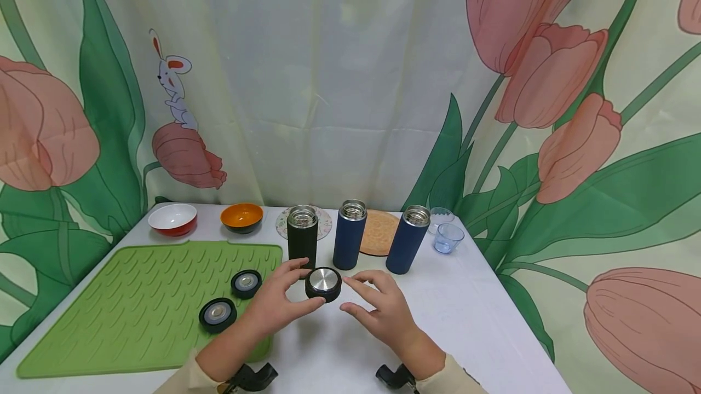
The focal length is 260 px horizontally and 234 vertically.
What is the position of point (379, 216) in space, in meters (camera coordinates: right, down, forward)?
(0.109, 0.072, 0.867)

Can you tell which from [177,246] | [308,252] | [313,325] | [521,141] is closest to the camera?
[313,325]

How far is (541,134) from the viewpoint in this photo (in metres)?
0.704

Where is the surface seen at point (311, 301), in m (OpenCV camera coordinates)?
(-0.058, 0.188, 0.415)

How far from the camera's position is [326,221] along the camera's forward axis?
81.3 centimetres

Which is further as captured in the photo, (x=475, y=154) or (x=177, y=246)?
(x=475, y=154)

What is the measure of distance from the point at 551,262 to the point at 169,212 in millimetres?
961

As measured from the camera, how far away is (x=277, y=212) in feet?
2.694

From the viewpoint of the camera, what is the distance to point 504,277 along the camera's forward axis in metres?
0.711

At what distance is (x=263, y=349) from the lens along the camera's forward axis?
478mm

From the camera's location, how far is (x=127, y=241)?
2.199ft

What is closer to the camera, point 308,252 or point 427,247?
point 308,252

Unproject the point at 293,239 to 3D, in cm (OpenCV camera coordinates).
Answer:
(-11.9, 10.4, 56.8)

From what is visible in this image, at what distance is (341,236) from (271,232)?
0.251 meters

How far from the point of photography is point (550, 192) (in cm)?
58.7

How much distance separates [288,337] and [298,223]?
0.830ft

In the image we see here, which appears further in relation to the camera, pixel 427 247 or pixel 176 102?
pixel 427 247

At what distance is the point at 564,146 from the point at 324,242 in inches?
25.79

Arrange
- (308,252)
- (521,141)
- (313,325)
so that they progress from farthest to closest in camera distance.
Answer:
1. (521,141)
2. (308,252)
3. (313,325)

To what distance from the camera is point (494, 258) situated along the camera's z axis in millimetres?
835

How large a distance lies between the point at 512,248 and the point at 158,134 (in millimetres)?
1044

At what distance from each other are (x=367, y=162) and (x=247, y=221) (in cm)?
40.7

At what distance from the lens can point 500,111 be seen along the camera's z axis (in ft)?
2.400
